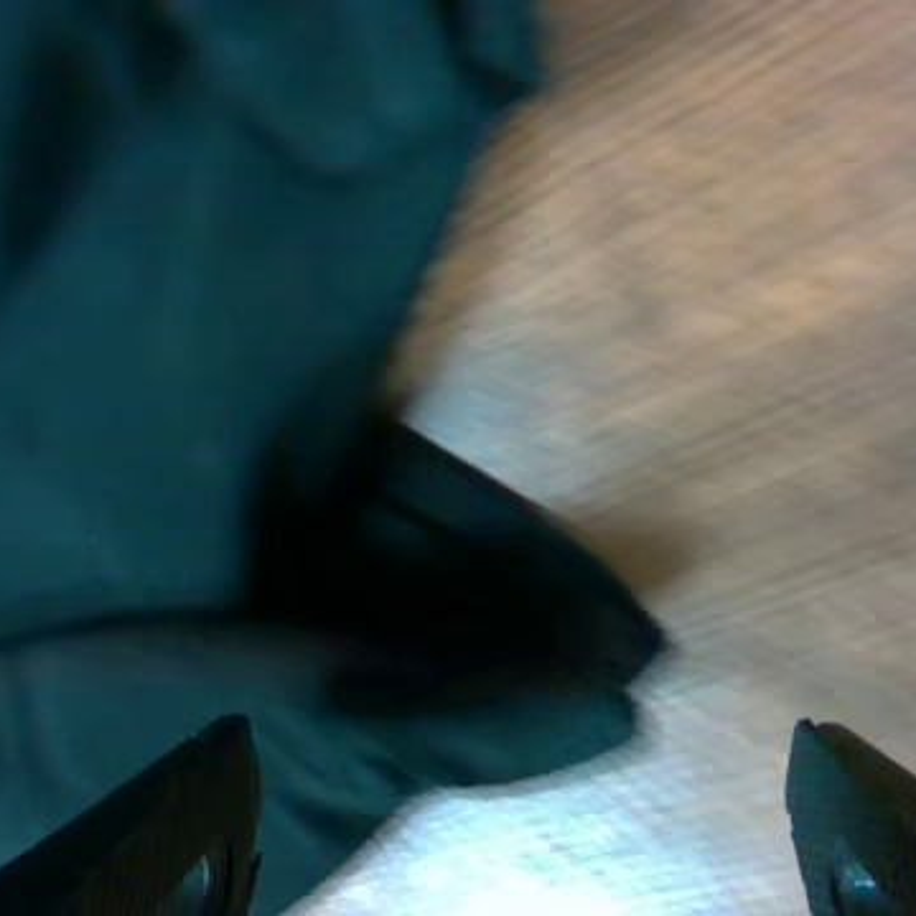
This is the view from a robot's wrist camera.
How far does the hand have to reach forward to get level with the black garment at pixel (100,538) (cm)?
5.3

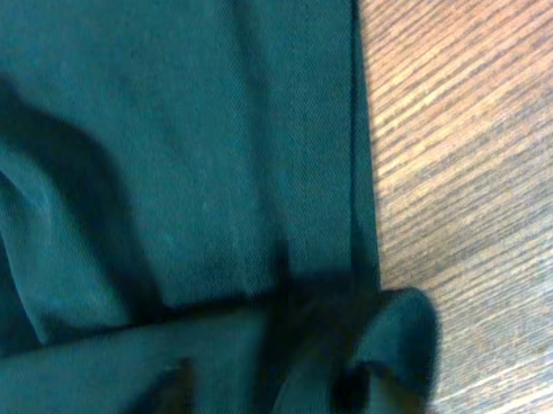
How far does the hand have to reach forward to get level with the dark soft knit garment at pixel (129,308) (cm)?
5.9

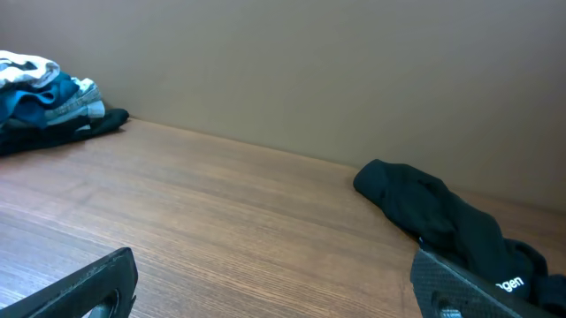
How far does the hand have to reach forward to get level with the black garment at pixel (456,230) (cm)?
22.0

